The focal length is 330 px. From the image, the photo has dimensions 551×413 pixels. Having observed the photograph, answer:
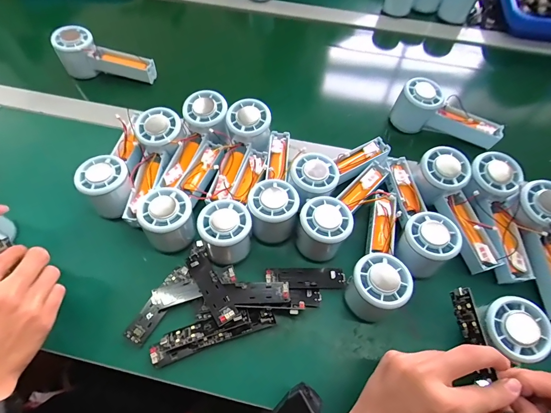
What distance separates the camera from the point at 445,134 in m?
0.509

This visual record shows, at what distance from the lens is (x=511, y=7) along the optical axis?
0.576 metres

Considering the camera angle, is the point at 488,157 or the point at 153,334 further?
the point at 488,157

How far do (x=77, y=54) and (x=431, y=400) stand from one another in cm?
62.7

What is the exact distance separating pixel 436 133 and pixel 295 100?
78.0cm

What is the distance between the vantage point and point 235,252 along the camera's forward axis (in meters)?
0.378

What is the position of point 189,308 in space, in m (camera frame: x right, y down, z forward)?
(-0.094, 0.113, 0.362)

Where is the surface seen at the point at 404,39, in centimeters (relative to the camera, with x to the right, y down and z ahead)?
(28.0, -36.2, 71.2)

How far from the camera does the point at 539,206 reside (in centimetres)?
37.7

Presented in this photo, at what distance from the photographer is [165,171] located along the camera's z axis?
41.5 cm

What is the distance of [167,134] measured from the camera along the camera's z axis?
415 millimetres

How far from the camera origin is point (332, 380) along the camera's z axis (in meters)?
0.341

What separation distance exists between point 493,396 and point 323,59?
41.82 inches

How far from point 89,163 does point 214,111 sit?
0.540 ft

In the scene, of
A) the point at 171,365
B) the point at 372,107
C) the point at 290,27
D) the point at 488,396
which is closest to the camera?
the point at 488,396

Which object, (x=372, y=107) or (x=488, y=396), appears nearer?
(x=488, y=396)

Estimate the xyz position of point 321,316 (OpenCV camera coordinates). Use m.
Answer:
(0.051, 0.123, 0.365)

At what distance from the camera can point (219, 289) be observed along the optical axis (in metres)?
0.359

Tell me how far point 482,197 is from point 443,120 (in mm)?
143

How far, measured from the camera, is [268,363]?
1.125 feet

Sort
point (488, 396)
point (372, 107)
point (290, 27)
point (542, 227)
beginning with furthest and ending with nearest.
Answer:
point (290, 27)
point (372, 107)
point (542, 227)
point (488, 396)

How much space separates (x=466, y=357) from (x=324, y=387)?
14.5 cm

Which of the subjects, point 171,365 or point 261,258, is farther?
point 261,258
